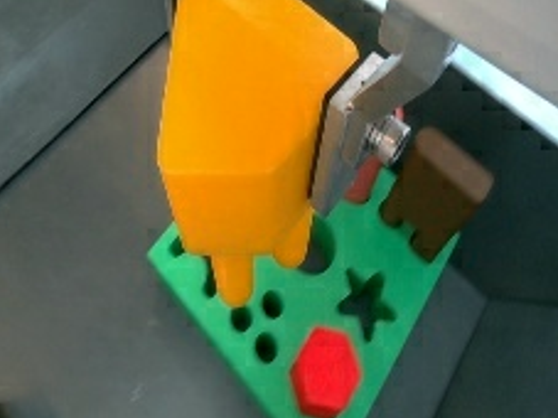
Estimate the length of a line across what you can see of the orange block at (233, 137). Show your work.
Actual span ≈ 4.6 cm
Endpoints: (160, 125), (313, 152)
Apparent span = √((313 - 160)² + (152 - 125)²) = 155 px
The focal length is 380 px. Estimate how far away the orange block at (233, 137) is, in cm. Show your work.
Depth = focal length · actual span / apparent span = 380 · 4.6 / 155 = 11.3 cm
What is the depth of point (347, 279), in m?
0.39
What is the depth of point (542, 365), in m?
0.34
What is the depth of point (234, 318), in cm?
39.7
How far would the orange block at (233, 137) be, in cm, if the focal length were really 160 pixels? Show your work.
Depth = focal length · actual span / apparent span = 160 · 4.6 / 155 = 4.7 cm
